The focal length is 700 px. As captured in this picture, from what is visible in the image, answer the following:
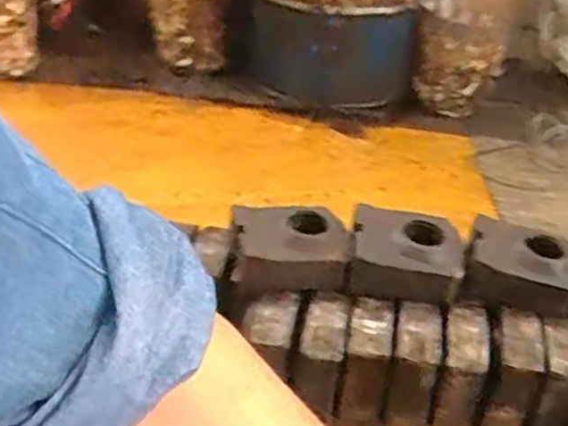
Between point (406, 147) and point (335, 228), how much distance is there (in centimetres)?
96.0

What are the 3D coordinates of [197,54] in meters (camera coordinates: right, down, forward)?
(-0.300, -0.560, 2.568)

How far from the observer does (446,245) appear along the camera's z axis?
45.23 inches

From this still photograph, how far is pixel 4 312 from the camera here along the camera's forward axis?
0.835 feet

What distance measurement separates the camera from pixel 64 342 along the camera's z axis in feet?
0.883

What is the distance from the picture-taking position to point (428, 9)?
242.0cm

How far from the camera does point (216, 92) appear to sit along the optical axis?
260.5 cm

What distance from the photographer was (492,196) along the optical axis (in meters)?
1.938

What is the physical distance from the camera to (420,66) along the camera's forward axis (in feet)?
7.958

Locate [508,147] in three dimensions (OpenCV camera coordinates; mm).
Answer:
(697, -203, 2130)

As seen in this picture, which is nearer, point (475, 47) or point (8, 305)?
point (8, 305)

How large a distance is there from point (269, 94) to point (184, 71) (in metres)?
0.351

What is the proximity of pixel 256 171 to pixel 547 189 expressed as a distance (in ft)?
2.759

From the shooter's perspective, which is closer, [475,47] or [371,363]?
[371,363]

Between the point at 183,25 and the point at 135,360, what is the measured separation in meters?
2.354

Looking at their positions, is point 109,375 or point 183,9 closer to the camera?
point 109,375

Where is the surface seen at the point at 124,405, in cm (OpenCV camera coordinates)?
(-6.3, 7.7, 28.4)

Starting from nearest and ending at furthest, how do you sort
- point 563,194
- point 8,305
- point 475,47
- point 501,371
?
1. point 8,305
2. point 501,371
3. point 563,194
4. point 475,47

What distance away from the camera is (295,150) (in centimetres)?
213.1

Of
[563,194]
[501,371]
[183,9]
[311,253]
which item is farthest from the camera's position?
[183,9]

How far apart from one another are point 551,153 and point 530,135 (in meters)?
0.166

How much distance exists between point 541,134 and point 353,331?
1.516 metres

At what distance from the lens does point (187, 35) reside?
2537mm
